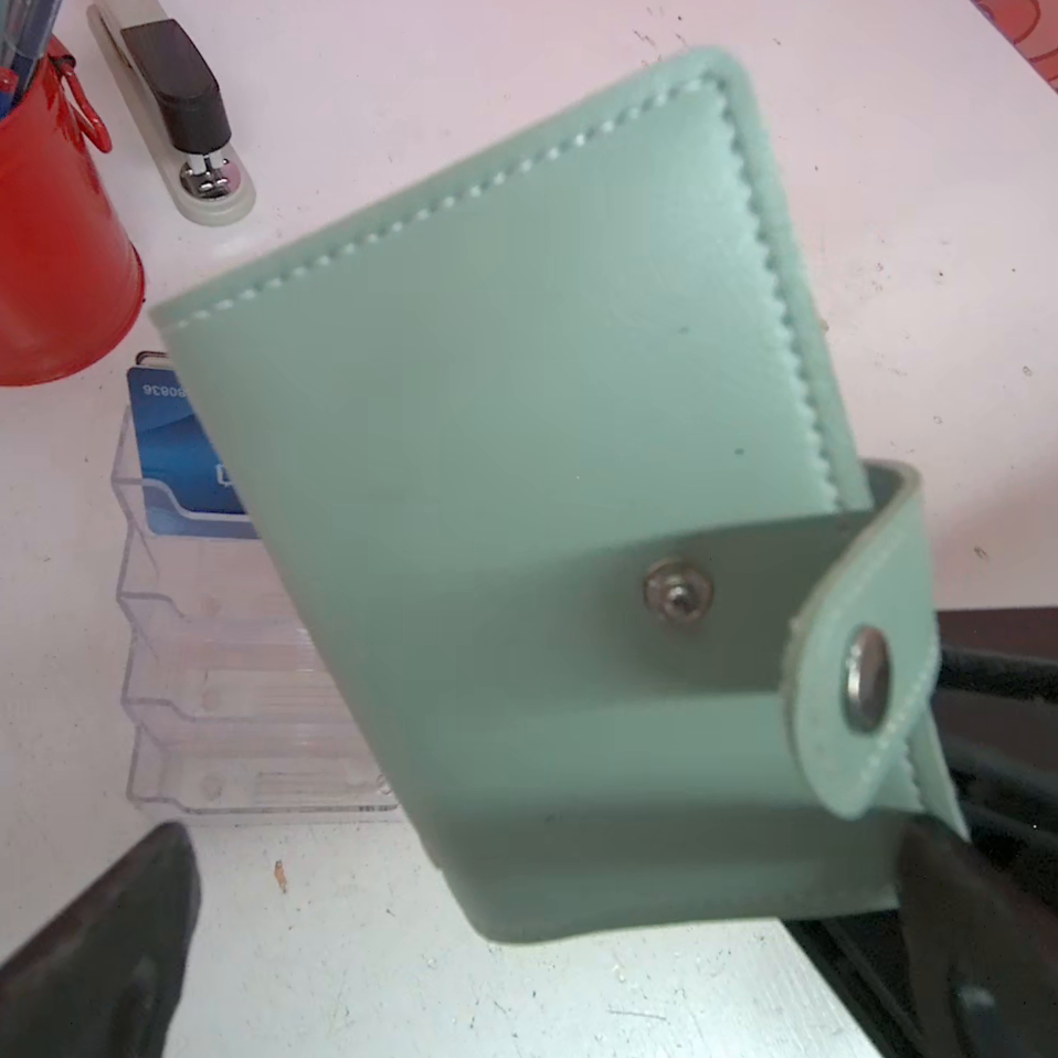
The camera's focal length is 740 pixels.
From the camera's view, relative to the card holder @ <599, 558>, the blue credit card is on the left.
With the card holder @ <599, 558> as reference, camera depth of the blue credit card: farther.
